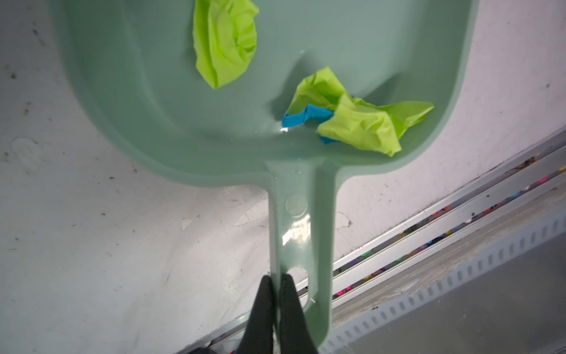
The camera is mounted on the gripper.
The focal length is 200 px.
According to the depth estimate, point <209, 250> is 0.140 m from the camera.
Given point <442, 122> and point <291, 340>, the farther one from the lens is point <442, 122>.
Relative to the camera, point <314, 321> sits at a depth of 0.094 m.
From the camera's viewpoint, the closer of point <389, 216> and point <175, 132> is point <175, 132>.
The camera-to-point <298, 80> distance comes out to 0.096 m.
